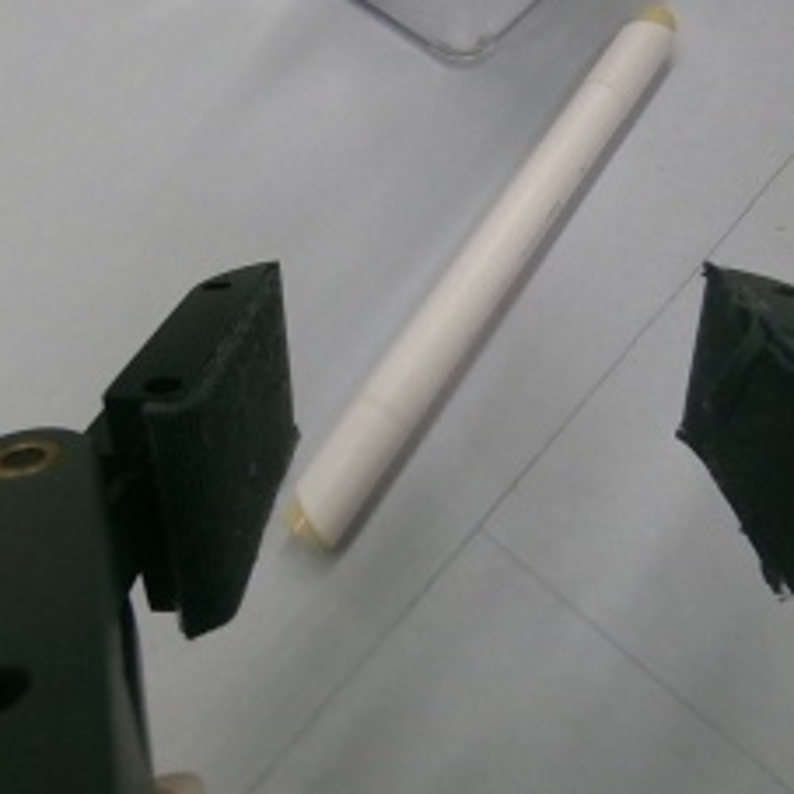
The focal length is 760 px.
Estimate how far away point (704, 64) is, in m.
0.184
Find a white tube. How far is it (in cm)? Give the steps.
Location: (355, 456)
Edges: (458, 256), (508, 289)
Span in the image = sqrt((508 - 458)^2 + (289 - 256)^2) = 60 px
True span: about 1.2 cm
Depth = focal length * true span / span in the image = 760 * 1.2 / 60 = 15.2 cm
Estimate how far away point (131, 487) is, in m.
0.078
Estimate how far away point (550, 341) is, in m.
0.161
